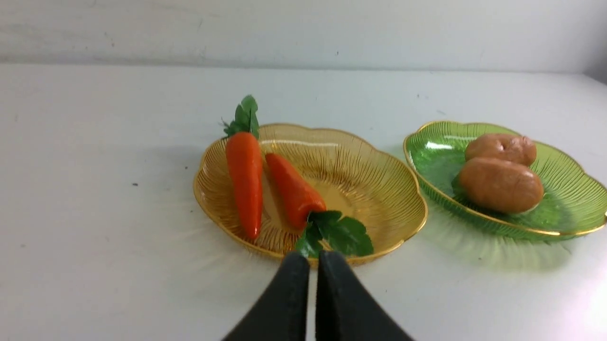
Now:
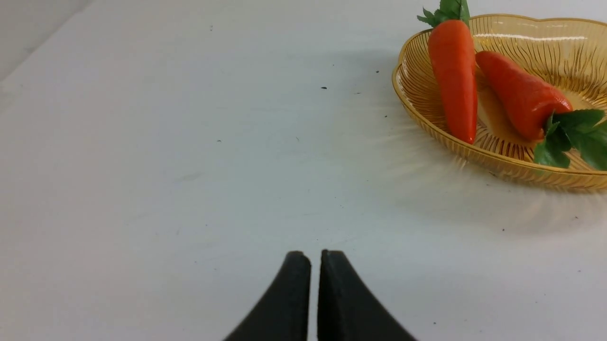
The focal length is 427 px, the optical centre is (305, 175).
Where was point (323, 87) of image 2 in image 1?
[134, 183]
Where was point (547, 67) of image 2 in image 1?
[318, 164]
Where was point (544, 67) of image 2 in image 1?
[316, 164]
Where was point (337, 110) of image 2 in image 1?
[147, 207]
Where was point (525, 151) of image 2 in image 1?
[297, 238]
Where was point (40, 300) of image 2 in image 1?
out of view
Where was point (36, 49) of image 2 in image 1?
out of view
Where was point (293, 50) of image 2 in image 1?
[106, 144]
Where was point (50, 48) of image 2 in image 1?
out of view
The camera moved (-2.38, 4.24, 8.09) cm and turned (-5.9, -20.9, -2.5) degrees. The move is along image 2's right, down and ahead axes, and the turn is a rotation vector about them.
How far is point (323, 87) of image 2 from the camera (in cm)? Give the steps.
In image 1: (134, 183)
Lens distortion: small
Without the rotation = (134, 183) rotated by (5.9, 20.9, 2.5) degrees = (299, 136)
Parallax in y = 136 - 87 = 49 px
Pixels from centre = 136 - 175 = -39 px
Depth = (focal length * move down - pixels from centre * move ahead) / parallax = (427 * 4.24 - (-39) * 8.09) / 49 = (1810.48 - (-315.51)) / 49 = 2125.99 / 49 = 43.4 cm
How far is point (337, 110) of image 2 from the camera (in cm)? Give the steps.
In image 1: (147, 207)
Lens distortion: small
Without the rotation = (147, 207) rotated by (5.9, 20.9, 2.5) degrees = (309, 159)
Parallax in y = 159 - 110 = 49 px
Pixels from centre = 159 - 175 = -16 px
Depth = (focal length * move down - pixels from centre * move ahead) / parallax = (427 * 4.24 - (-16) * 8.09) / 49 = (1810.48 - (-129.44)) / 49 = 1939.92 / 49 = 39.6 cm
